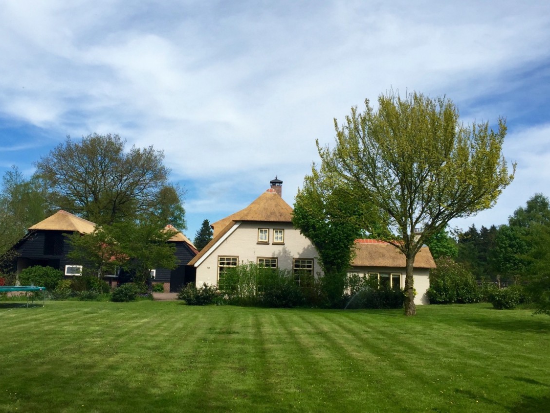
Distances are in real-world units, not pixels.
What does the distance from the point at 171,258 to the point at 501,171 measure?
21068 mm

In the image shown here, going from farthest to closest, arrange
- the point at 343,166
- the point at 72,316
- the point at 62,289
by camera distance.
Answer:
1. the point at 62,289
2. the point at 343,166
3. the point at 72,316

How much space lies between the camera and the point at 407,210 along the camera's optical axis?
1010 inches

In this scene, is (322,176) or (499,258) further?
(499,258)

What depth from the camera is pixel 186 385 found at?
32.9ft

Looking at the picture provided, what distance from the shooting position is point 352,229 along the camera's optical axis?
33845 millimetres

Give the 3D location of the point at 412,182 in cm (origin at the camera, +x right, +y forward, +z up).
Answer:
(651, 2502, 112)

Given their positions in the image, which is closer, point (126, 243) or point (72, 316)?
point (72, 316)

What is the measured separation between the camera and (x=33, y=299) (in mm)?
28949

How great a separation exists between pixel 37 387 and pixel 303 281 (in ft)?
81.7

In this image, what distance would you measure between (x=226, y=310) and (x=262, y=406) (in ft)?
56.6

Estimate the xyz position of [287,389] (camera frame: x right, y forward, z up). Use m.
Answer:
(0.23, 10.03, -3.53)

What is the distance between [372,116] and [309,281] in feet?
39.8

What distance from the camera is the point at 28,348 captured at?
42.8ft

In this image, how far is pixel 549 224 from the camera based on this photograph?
2166 cm

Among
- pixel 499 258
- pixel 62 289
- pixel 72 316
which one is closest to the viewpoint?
pixel 72 316

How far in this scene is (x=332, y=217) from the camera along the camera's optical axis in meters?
30.0

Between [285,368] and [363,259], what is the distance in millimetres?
26662

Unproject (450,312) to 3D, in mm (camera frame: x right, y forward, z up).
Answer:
(8841, 26901, -5394)

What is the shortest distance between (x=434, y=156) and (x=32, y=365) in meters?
18.9

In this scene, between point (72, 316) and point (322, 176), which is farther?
point (322, 176)

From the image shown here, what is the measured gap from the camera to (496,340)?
16863 millimetres

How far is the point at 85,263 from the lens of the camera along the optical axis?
41218 millimetres
